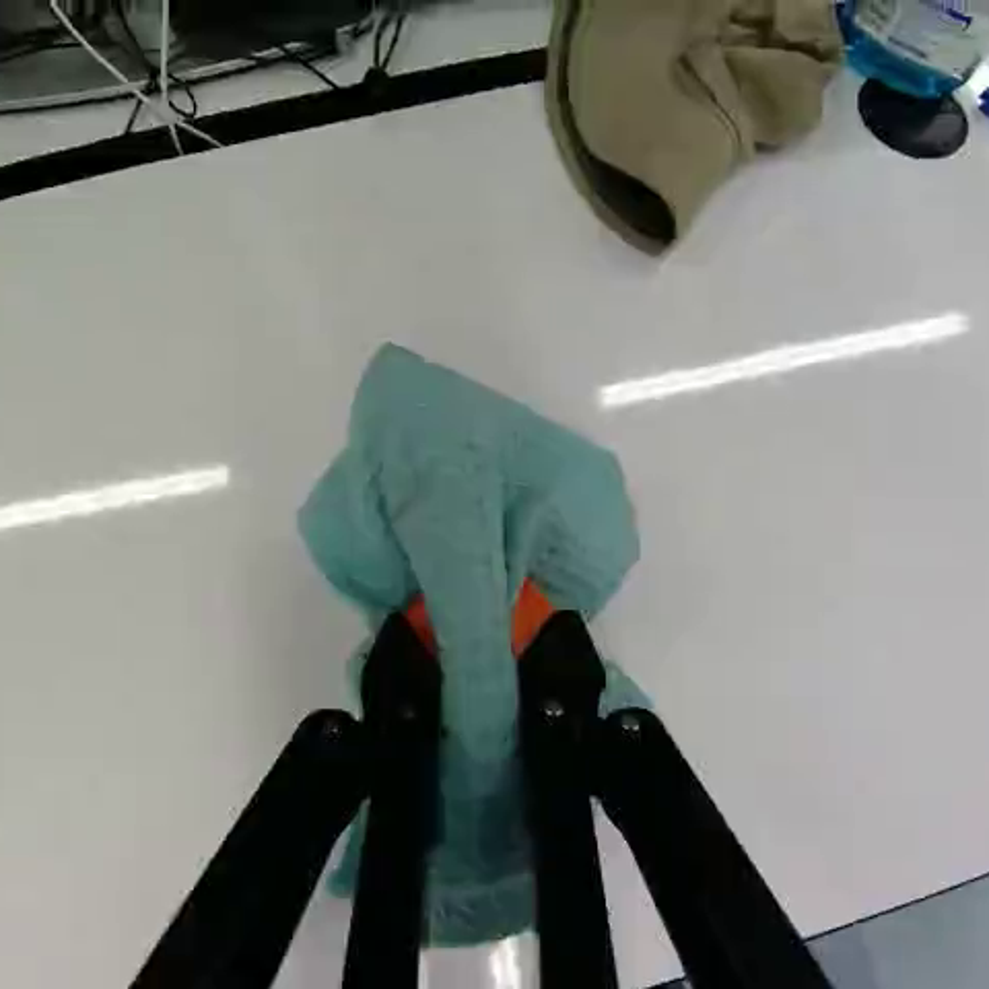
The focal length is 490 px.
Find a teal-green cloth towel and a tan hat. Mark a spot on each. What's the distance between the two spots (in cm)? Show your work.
Teal-green cloth towel: pixel (460, 495), depth ≈ 12.4 cm
Tan hat: pixel (666, 91), depth ≈ 34.9 cm
Gap across the image ≈ 33.2 cm
Depth gap = 34.9 - 12.4 = 22.5 cm
Total distance = √(gap across the image² + depth gap²) = √(33.2² + 22.5²) = 40.1 cm
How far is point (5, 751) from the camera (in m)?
0.281
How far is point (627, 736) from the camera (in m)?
0.119
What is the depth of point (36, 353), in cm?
33.6
